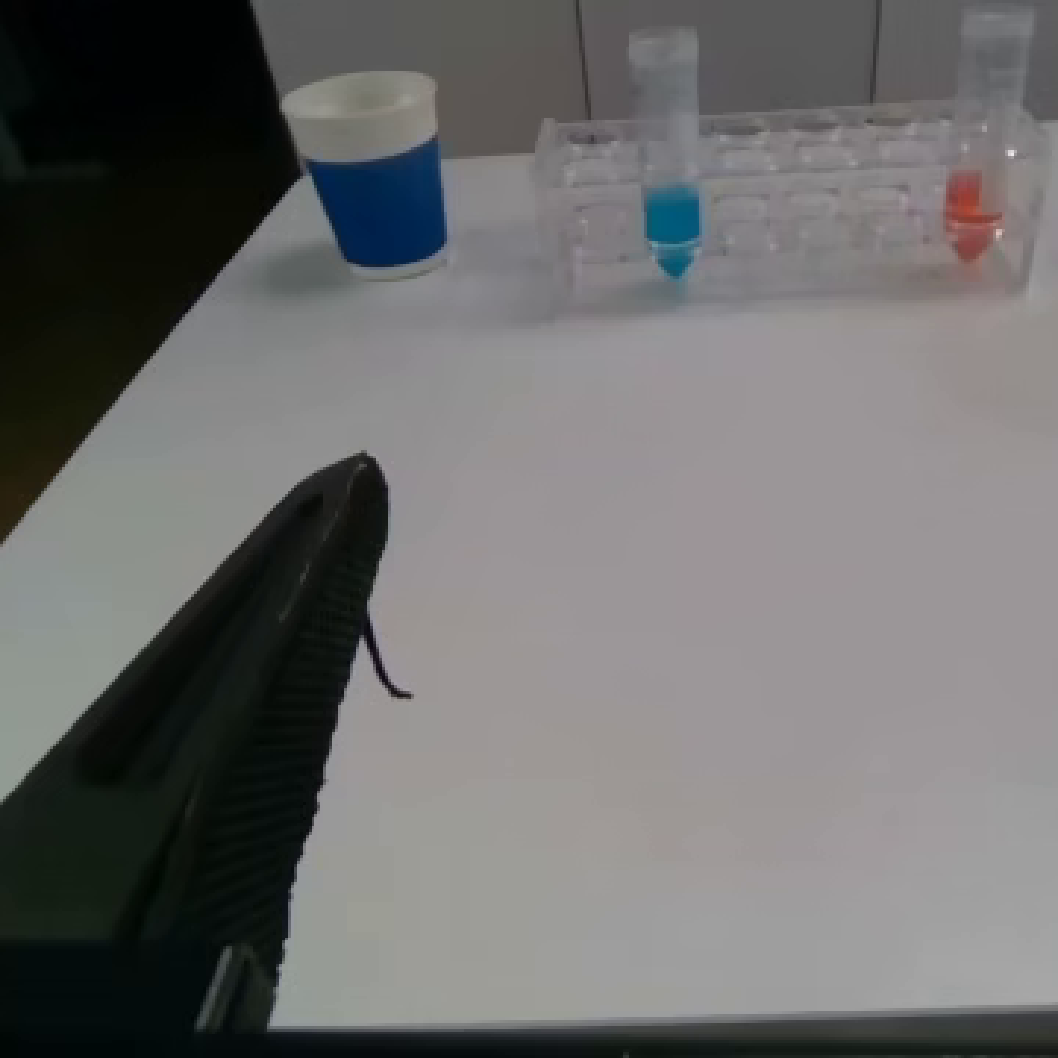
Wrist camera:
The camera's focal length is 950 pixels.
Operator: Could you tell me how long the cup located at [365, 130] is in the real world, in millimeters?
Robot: ~105 mm
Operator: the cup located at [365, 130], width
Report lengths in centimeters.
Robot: ~6 cm
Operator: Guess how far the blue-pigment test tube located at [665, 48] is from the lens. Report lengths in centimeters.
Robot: ~42 cm
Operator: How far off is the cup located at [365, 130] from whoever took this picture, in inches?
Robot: ~18 in
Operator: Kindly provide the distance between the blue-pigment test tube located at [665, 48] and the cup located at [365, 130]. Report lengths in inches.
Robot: ~6 in
